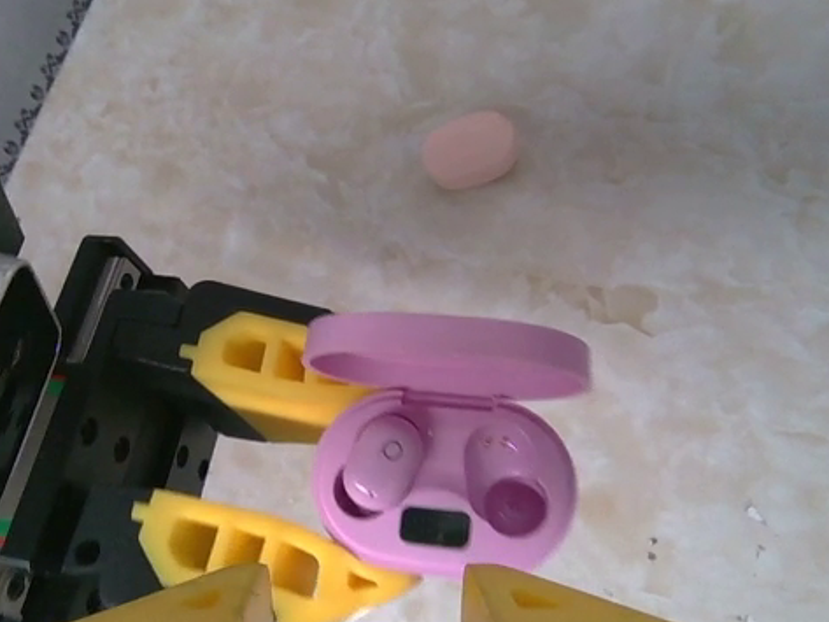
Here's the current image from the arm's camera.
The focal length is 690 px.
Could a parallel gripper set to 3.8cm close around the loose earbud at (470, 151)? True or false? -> False
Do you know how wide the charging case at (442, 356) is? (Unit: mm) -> About 56mm
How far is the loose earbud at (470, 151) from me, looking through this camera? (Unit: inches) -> About 16.7in
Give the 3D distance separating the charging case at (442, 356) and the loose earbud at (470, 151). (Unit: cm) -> About 32.0cm
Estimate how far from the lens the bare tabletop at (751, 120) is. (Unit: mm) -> About 392mm
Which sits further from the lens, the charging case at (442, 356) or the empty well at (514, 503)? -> The empty well
